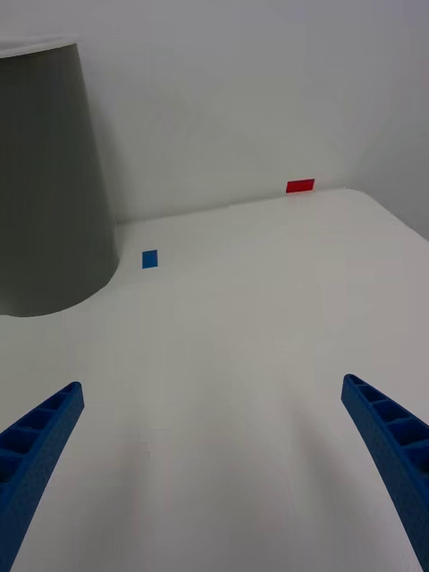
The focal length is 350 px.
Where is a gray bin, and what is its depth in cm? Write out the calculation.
Pixel: (44, 178)
Edges: (59, 40), (59, 310)
Span in the image = 310 - 40 = 270 px
Physical span: about 24.5 cm
Depth = focal length * physical span / span in the image = 350 * 24.5 / 270 = 31.8 cm
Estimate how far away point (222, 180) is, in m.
0.517
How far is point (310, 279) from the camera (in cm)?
38.3
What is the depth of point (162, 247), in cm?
45.9
